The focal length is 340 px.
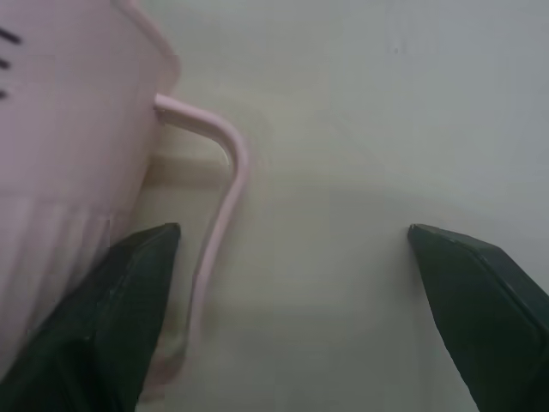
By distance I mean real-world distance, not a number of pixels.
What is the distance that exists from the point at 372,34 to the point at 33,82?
0.105m

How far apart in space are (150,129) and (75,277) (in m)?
0.038

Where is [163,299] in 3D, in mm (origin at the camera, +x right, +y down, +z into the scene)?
(-28, 23, 84)

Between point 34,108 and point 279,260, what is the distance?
7.1 cm

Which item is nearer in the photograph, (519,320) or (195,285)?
(519,320)

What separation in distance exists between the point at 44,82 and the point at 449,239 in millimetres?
93

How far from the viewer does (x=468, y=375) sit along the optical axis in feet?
0.238

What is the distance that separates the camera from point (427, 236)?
3.57 inches

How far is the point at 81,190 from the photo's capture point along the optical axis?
6.6cm

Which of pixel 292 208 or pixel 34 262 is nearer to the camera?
pixel 34 262

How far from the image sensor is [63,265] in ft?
0.210

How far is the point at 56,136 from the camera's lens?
62 mm

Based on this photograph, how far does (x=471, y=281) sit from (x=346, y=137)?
0.060 m

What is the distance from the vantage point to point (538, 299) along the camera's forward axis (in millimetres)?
62

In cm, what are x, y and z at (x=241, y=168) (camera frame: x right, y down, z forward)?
(-1.0, -1.1, 9.9)

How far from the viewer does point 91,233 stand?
0.068 metres

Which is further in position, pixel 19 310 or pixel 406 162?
pixel 406 162

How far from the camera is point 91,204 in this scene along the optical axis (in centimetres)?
6.7

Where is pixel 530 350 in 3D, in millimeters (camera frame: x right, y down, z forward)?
(45, 25, 59)

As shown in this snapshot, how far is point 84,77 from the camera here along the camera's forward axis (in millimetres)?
66

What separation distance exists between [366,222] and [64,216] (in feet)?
0.266
